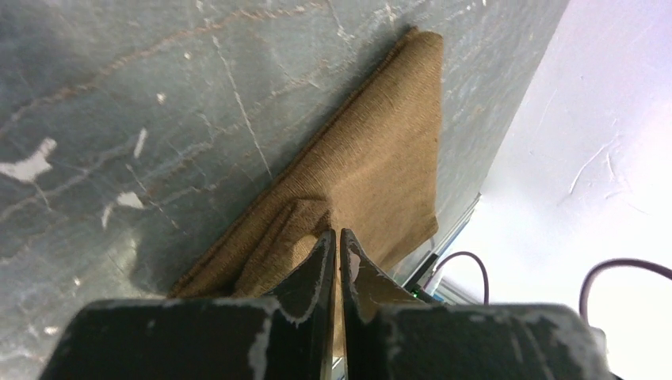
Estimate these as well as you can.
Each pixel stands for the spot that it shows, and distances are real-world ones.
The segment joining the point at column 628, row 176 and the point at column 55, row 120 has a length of 0.694 m.
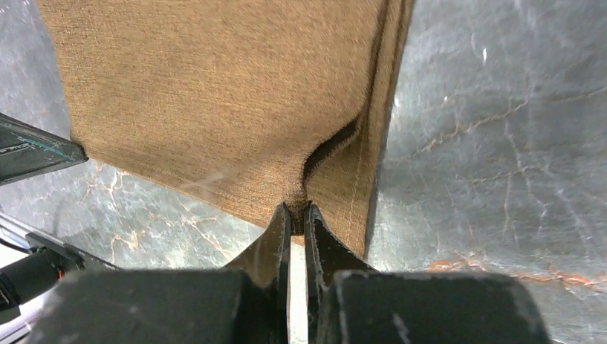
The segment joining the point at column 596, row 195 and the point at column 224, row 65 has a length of 0.175 m.
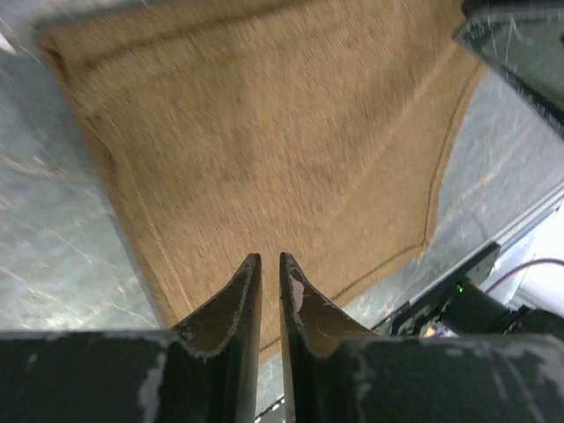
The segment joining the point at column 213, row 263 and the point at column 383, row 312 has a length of 0.259 m.
